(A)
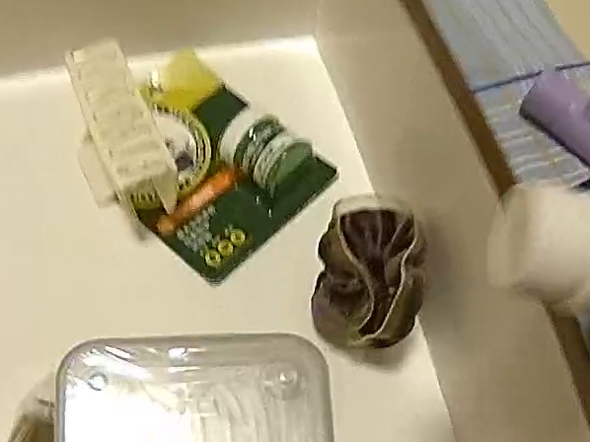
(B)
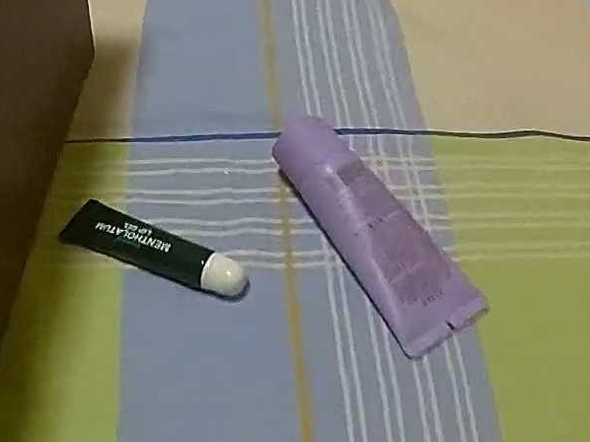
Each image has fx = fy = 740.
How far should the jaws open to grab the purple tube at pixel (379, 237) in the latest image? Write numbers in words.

three centimetres

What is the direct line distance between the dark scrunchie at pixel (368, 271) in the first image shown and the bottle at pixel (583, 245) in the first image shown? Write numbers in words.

fifteen centimetres

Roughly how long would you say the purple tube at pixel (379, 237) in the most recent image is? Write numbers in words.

eleven centimetres

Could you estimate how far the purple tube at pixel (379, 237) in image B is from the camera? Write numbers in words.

twenty-nine centimetres

